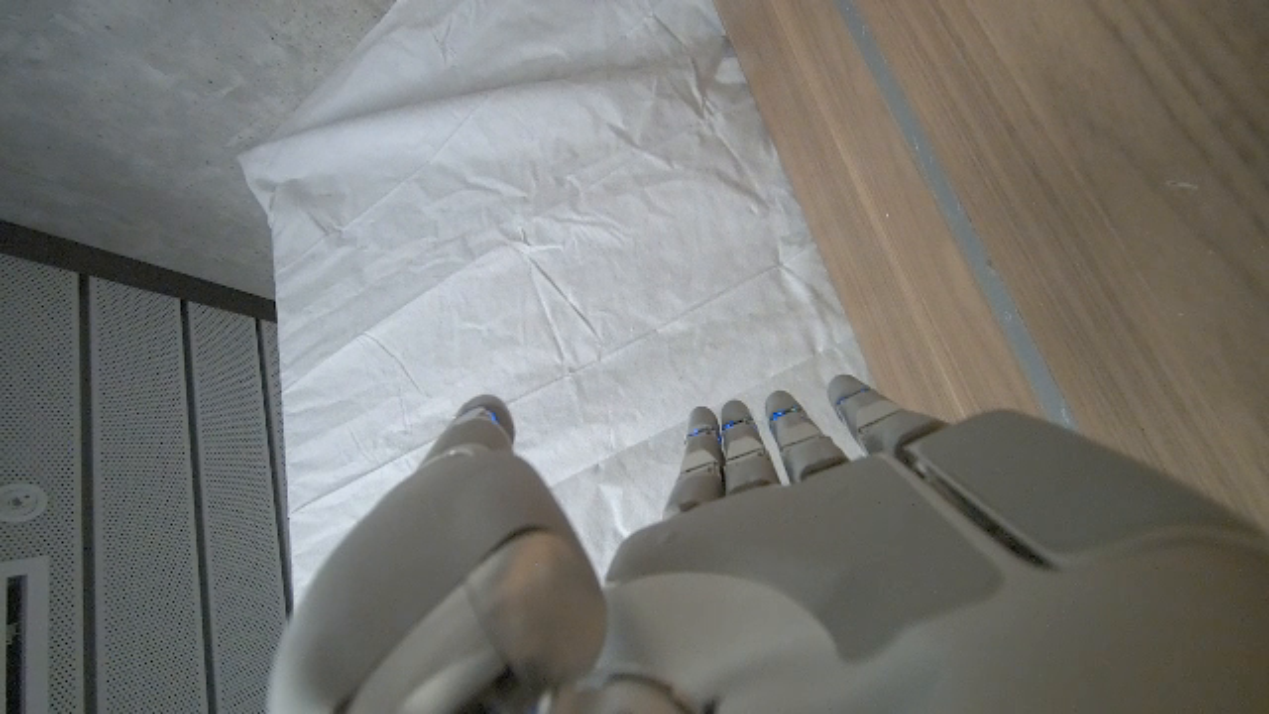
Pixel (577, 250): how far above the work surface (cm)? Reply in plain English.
Pixel (577, 250) is 27.6 cm above the work surface.
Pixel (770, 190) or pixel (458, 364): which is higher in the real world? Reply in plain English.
Of pixel (770, 190) and pixel (458, 364), pixel (458, 364) is higher.
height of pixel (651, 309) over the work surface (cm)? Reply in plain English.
Pixel (651, 309) is 20.7 cm above the work surface.
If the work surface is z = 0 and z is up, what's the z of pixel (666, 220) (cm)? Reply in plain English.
Pixel (666, 220) is 15.3 cm above the work surface.
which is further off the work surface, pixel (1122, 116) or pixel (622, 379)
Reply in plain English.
Of pixel (1122, 116) and pixel (622, 379), pixel (622, 379) is higher.
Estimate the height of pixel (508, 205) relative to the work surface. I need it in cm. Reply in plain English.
Pixel (508, 205) is 35.6 cm above the work surface.
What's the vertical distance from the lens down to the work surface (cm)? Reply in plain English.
The lens's height over the work surface is 13.7 cm.
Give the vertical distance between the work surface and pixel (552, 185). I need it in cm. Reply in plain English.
Relative to the work surface, the height of pixel (552, 185) is 28.3 cm.
